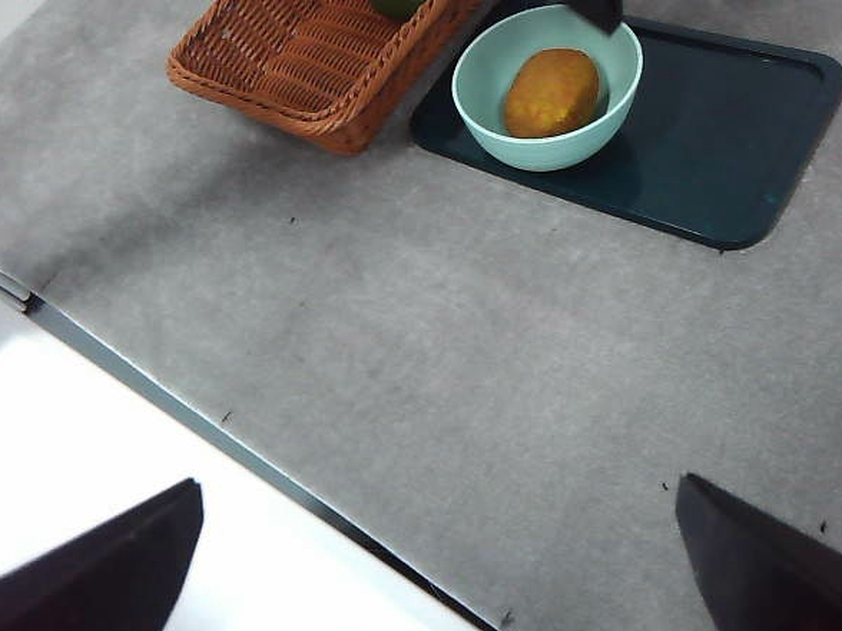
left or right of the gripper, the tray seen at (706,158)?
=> Right
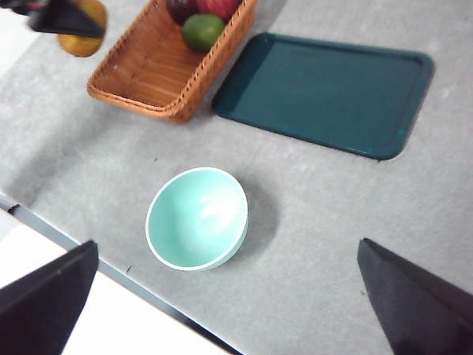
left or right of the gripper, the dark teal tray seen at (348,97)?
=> Right
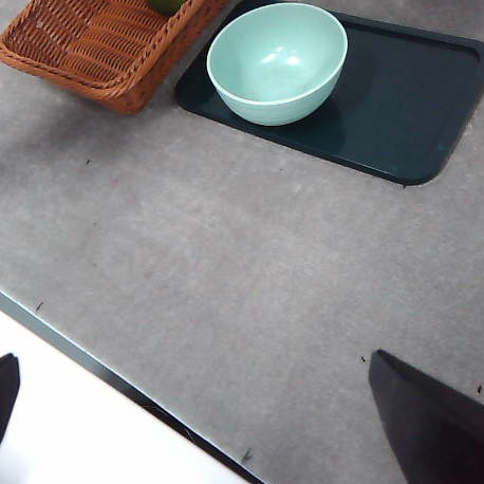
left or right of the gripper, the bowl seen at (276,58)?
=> Right
